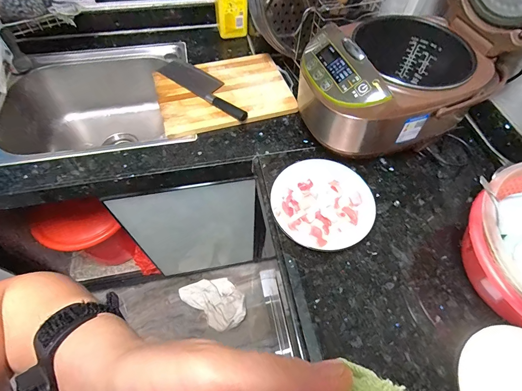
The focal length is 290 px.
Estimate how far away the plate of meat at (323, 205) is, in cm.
57.1
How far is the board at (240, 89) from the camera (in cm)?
73.9
